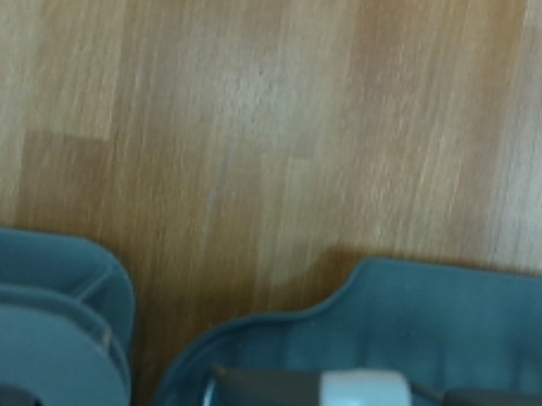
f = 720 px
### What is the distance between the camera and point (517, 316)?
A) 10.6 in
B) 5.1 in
A

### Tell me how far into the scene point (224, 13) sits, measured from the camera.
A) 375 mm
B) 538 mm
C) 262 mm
C

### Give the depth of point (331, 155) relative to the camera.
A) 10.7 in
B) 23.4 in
A

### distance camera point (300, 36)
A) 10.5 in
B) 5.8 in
A

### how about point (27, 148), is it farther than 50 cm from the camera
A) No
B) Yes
A

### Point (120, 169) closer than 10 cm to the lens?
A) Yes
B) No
B

